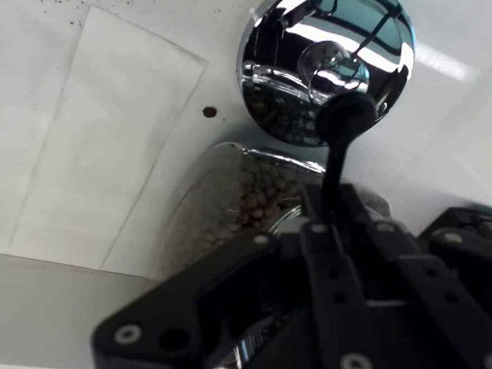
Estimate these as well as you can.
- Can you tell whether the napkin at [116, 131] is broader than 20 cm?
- no
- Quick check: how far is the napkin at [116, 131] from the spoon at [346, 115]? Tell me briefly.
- 22.1 cm
